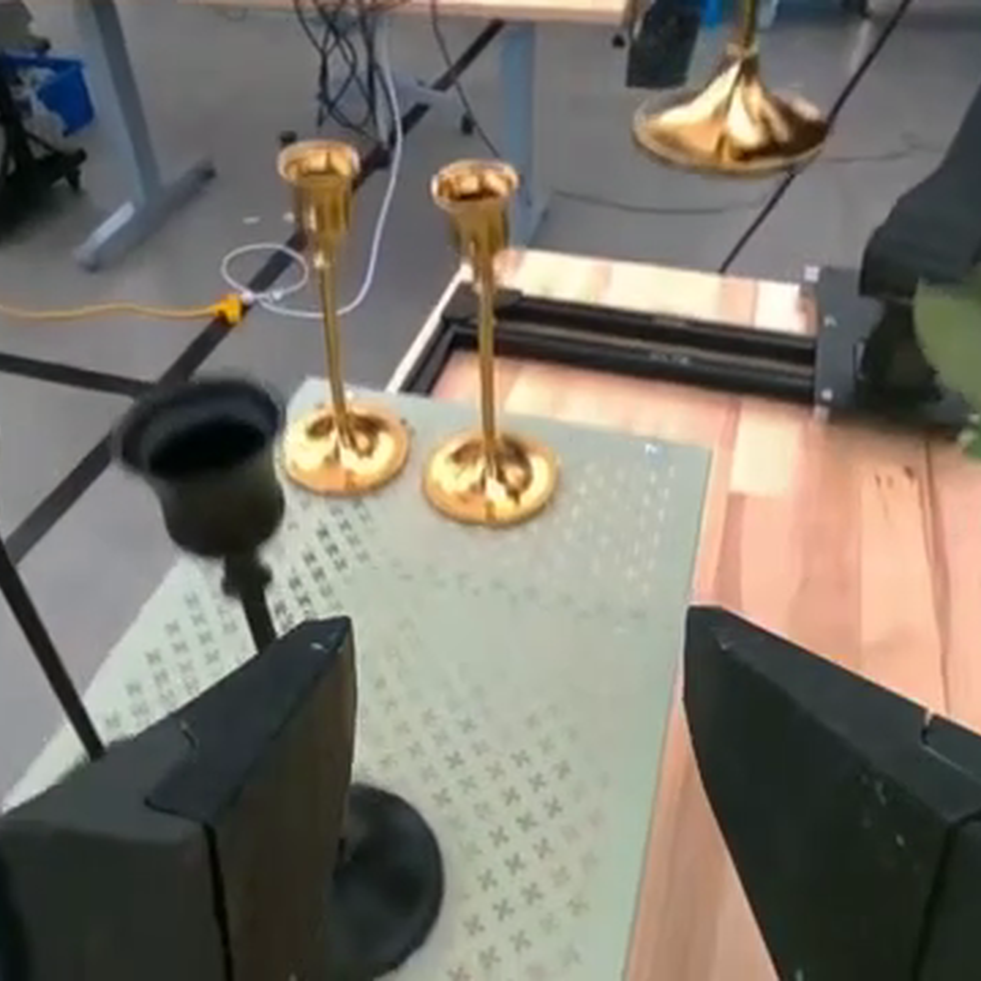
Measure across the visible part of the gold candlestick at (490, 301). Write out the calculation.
Real size ≈ 16.2 cm
Endpoints: (490, 162), (490, 524)
Size in pixels = 524 − 162 = 362 px
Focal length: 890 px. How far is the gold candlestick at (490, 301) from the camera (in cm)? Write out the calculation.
Depth = focal length × real size / size in pixels = 890 × 16.2 / 362 = 39.8 cm
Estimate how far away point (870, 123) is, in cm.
310.9
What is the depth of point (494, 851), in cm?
30.6
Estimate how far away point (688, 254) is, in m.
2.461
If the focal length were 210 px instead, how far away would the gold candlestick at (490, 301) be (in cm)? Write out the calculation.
Depth = focal length × real size / size in pixels = 210 × 16.2 / 362 = 9.4 cm
